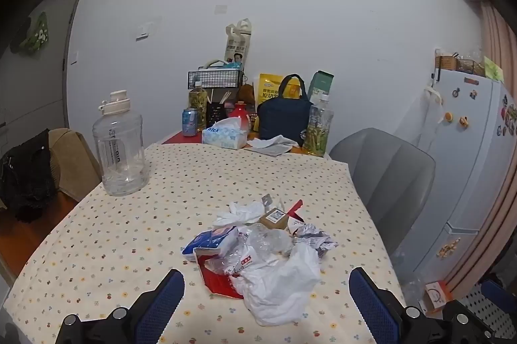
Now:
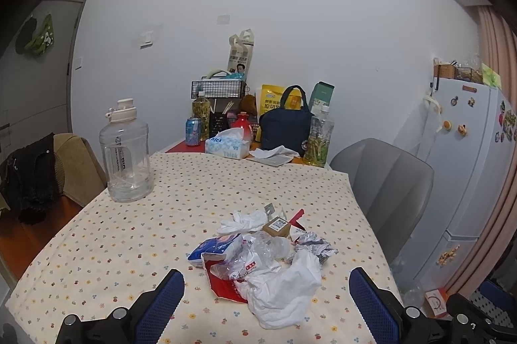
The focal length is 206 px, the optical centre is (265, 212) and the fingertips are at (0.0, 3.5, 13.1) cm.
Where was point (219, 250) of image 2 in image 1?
[214, 244]
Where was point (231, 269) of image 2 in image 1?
[226, 264]
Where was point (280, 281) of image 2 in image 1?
[277, 276]
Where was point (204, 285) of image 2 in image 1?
[199, 280]
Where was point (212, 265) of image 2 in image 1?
[207, 259]
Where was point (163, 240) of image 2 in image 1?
[157, 234]
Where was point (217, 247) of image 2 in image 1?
[212, 241]
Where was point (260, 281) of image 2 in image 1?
[256, 277]
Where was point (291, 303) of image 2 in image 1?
[289, 299]
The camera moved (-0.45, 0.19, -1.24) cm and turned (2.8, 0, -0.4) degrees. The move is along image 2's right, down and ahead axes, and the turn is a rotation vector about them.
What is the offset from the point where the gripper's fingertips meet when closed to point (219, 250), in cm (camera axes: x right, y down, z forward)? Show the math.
Match in image 1: (214, 244)
Lens distortion: small
With the camera's turn undone = (214, 244) rotated by (-2.8, 0, 0.4) degrees = (213, 254)
Parallax in x = 213 - 219 = -6 px, too small to triangulate
Estimated depth: about 25.4 cm
Right of the camera: about -5.8 cm
Down from the camera: about 4.8 cm
Offset = (right, down, depth) - fingertips = (-5.8, 4.8, 25.4) - (0.0, 3.5, 13.1) = (-5.8, 1.3, 12.3) cm
Would the fingertips close on that exact spot? no
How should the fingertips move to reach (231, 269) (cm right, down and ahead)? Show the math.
Match in image 1: (226, 264)
Lens distortion: small
With the camera's turn undone = (226, 264) rotated by (-2.8, 0, 0.4) degrees = (225, 275)
Parallax in x = 225 - 231 = -6 px, too small to triangulate
Estimated depth: about 25.1 cm
Right of the camera: about -4.3 cm
Down from the camera: about 7.2 cm
Offset = (right, down, depth) - fingertips = (-4.3, 7.2, 25.1) - (0.0, 3.5, 13.1) = (-4.3, 3.7, 12.0) cm
Would the fingertips close on that exact spot? no
